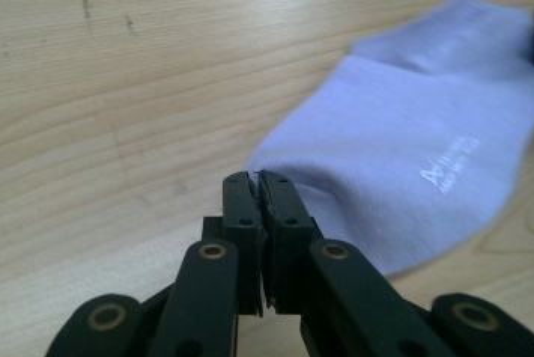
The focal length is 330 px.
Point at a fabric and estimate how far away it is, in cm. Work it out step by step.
Location: (442, 116)
Edge pixels: (348, 54), (504, 202)
Span in pixels = sqrt((504 - 348)^2 + (202 - 54)^2) = 215 px
Physical span ≈ 10.0 cm
Distance = focal length * physical span / span in pixels = 330 * 10.0 / 215 = 15.3 cm
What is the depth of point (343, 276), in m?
0.063
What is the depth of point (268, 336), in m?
0.121
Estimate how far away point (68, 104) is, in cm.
15.4
